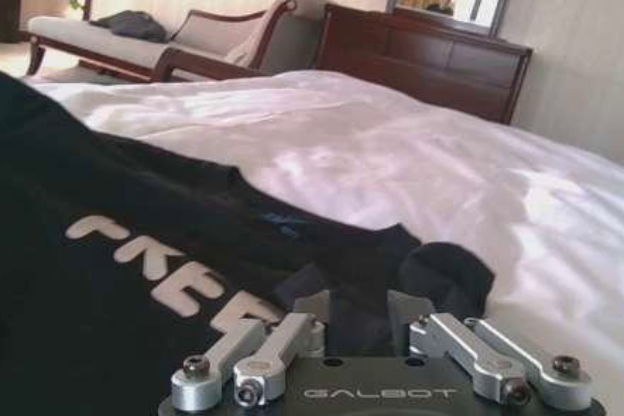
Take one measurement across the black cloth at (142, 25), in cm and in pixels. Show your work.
Real span: about 43.3 cm
Opposite edges: (103, 18), (164, 30)
Apparent span = sqrt((164 - 103)^2 + (30 - 18)^2) = 62 px
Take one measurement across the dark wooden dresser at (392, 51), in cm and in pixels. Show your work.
Real span: about 112.9 cm
Opposite edges: (324, 32), (520, 87)
Apparent span = sqrt((520 - 324)^2 + (87 - 32)^2) = 204 px
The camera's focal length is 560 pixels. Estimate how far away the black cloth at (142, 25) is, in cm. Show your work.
Depth = focal length * real span / apparent span = 560 * 43.3 / 62 = 391.1 cm
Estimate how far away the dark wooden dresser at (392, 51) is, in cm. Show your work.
Depth = focal length * real span / apparent span = 560 * 112.9 / 204 = 309.9 cm
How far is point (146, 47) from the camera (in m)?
3.392
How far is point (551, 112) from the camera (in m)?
3.286
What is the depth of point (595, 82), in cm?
317.4
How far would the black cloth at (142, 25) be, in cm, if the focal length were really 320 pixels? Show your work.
Depth = focal length * real span / apparent span = 320 * 43.3 / 62 = 223.5 cm
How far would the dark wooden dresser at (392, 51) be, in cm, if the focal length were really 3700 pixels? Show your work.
Depth = focal length * real span / apparent span = 3700 * 112.9 / 204 = 2047.7 cm
